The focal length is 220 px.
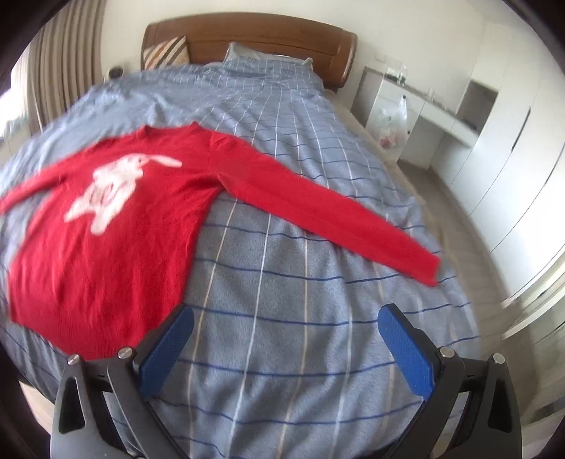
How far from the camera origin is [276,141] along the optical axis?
1.358 feet

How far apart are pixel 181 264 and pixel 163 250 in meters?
0.030

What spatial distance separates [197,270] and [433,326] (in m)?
0.269

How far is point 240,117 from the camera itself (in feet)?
1.624

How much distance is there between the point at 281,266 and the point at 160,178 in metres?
0.230

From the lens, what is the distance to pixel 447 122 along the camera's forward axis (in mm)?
1243

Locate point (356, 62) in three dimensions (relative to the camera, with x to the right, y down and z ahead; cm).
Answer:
(61.0, -155.9, 132.2)

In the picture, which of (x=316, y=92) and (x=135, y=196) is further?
(x=316, y=92)

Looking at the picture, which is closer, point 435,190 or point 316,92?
point 316,92

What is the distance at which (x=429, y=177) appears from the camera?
6.483 feet

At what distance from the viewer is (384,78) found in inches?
43.51

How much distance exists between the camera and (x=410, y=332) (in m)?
0.073

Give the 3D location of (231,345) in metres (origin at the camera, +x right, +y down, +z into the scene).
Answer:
(-0.048, 0.090, 0.173)

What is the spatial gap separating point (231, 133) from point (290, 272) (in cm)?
34.5

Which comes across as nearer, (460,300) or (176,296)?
(176,296)

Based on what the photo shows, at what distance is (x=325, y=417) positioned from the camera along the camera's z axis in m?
0.149

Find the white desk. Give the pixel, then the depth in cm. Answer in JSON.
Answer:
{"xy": [441, 117], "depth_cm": 122.0}

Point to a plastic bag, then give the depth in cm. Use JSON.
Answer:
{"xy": [392, 119], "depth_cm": 127.0}

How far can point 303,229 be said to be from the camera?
27.3 cm
